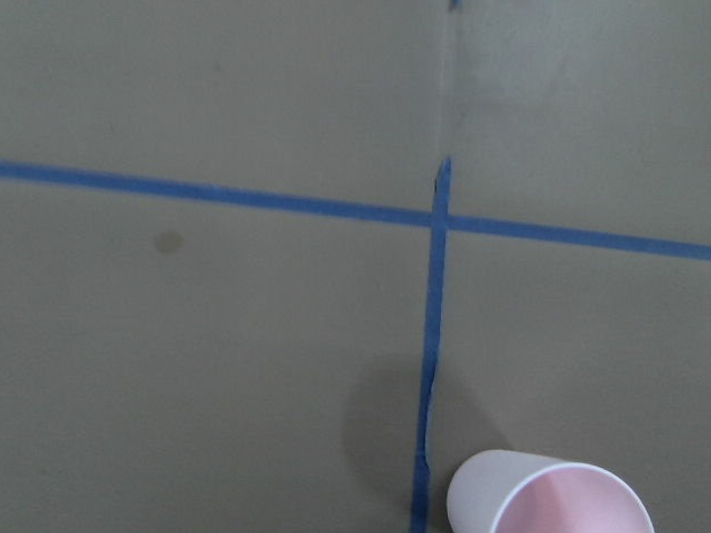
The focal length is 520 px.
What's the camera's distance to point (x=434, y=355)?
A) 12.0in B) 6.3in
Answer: A
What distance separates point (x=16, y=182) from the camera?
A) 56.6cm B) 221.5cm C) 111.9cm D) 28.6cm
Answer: D
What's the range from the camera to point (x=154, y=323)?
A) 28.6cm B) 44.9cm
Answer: A
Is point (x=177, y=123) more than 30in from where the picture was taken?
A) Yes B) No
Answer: B
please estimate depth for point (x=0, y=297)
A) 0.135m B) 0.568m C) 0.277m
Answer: C
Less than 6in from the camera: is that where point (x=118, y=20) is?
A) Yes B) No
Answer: B
